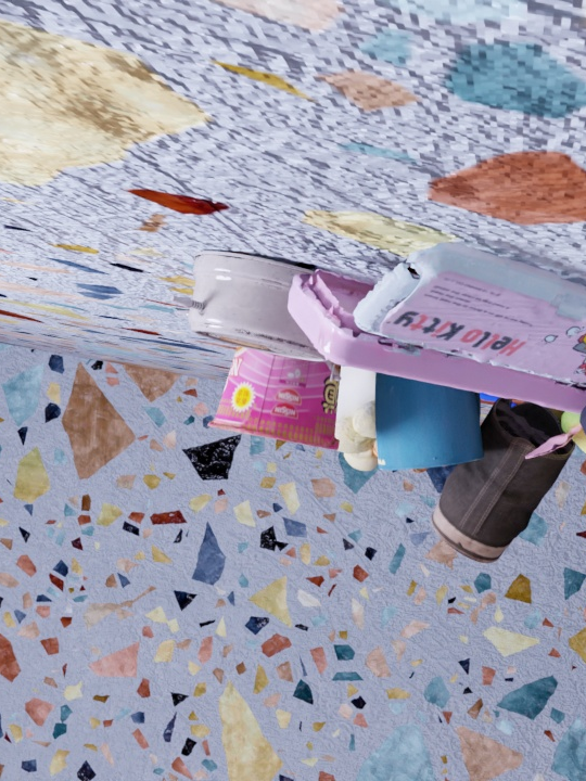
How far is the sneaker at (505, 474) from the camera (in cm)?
91.2
